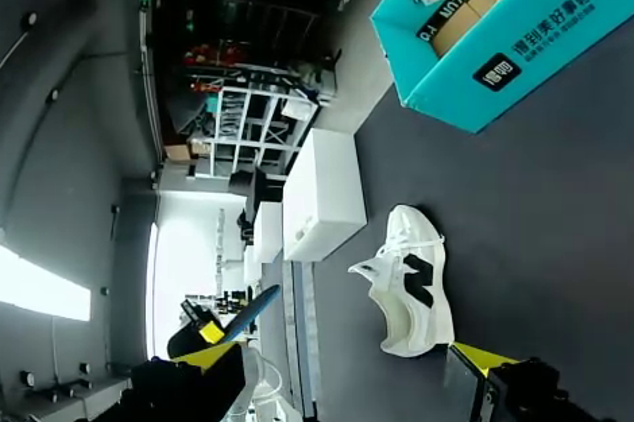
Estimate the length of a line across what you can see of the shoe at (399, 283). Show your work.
Actual size ≈ 13.9 cm
Edge pixels: (370, 296), (442, 266)
Size in pixels = √((442 - 370)² + (296 - 266)²) = 78 px
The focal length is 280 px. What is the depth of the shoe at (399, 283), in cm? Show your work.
Depth = focal length × actual size / size in pixels = 280 × 13.9 / 78 = 49.9 cm
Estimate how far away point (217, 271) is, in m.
3.93
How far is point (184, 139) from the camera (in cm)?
407.1
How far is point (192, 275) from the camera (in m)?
4.46
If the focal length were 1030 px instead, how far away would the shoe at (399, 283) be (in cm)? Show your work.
Depth = focal length × actual size / size in pixels = 1030 × 13.9 / 78 = 183.6 cm
